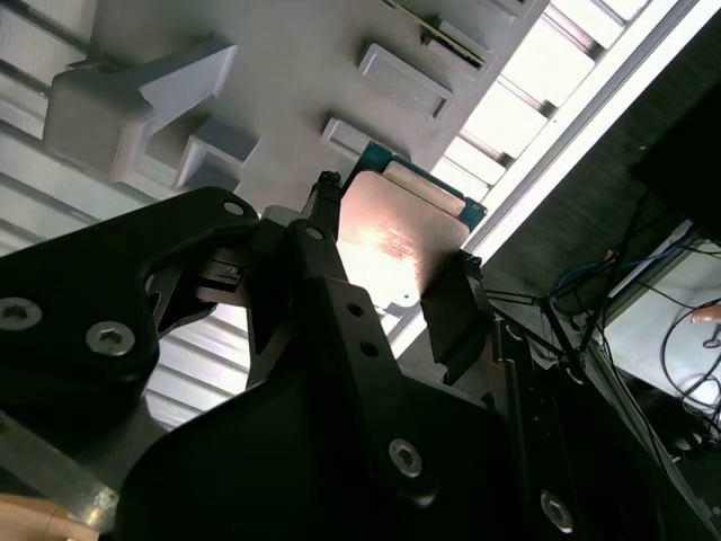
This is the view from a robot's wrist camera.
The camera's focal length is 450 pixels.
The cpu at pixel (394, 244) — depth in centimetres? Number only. 14.7
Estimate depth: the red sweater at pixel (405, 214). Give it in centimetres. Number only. Red sweater not visible.
